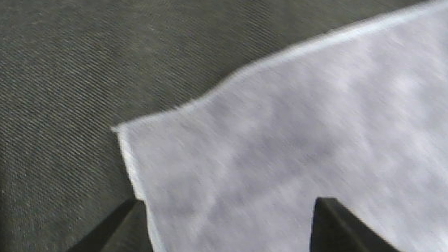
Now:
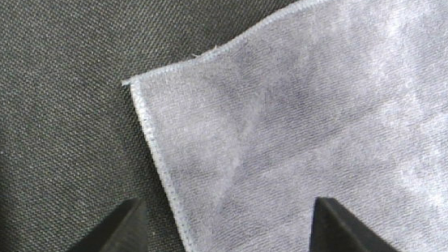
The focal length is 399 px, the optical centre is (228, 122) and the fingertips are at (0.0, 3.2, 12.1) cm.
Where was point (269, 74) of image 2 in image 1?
[240, 123]
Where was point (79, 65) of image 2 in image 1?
[76, 114]
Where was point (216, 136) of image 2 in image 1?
[193, 177]
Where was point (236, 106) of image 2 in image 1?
[211, 151]
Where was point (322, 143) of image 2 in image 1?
[287, 183]
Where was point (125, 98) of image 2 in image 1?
[115, 143]
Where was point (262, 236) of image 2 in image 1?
out of view
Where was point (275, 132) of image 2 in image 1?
[245, 174]
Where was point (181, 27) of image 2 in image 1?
[165, 82]
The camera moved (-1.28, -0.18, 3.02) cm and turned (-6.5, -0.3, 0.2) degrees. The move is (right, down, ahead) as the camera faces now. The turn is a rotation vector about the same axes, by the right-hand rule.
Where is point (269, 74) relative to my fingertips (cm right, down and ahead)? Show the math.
Same point in image 1: (240, 123)
Lens distortion: small
Without the rotation = (240, 123) rotated by (6.5, 0.3, -0.2) degrees = (242, 78)
Shift in x = 242 - 269 = -27 px
Pixels from centre = 242 - 228 = 14 px
Depth = (focal length * move right - pixels from centre * move ahead) / shift = (399 * (-1.28) - 14 * 3.02) / (-27) = (-510.72 - 42.28) / (-27) = -553 / (-27) = 20.5 cm
Right of the camera = (x - centre x) * depth / focal length = (269 - 228) * 20.5 / 399 = 2.1 cm
Down from the camera = (y - centre y) * depth / focal length = (74 - 122) * 20.5 / 399 = -2.5 cm
From the fingertips = (right, down, depth) - fingertips = (2.1, -2.5, 20.5) - (0.0, 3.2, 12.1) = (2.1, -5.7, 8.4) cm
Between the fingers? no
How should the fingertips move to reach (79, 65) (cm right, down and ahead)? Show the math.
Same point in image 1: (76, 114)
Lens distortion: small
Without the rotation = (76, 114) rotated by (6.5, 0.3, -0.2) degrees = (77, 69)
Shift in y = 69 - 65 = 4 px, too small to triangulate
Depth by eye ≈ 21.2 cm
Right of the camera = (x - centre x) * depth / focal length = (79 - 228) * 21.2 / 399 = -7.9 cm
Down from the camera = (y - centre y) * depth / focal length = (65 - 122) * 21.2 / 399 = -3.0 cm
From the fingertips = (right, down, depth) - fingertips = (-7.9, -3.0, 21.2) - (0.0, 3.2, 12.1) = (-7.9, -6.2, 9.1) cm
Between the fingers? no
